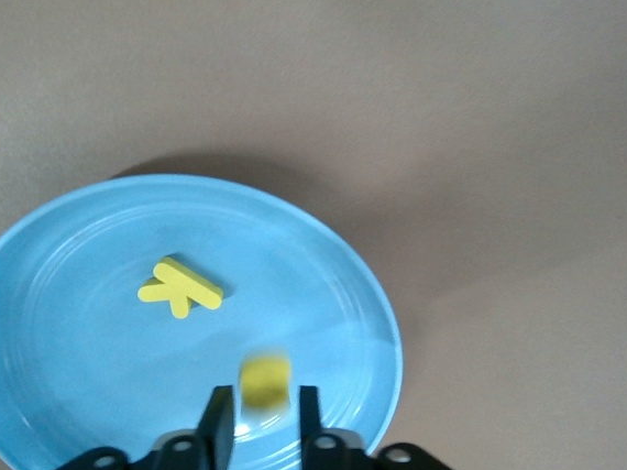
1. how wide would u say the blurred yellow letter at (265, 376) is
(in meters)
0.018
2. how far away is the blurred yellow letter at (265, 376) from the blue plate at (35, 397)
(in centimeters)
12.9
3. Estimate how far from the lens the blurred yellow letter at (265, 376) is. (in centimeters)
15.4
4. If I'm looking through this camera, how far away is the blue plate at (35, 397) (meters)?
0.205
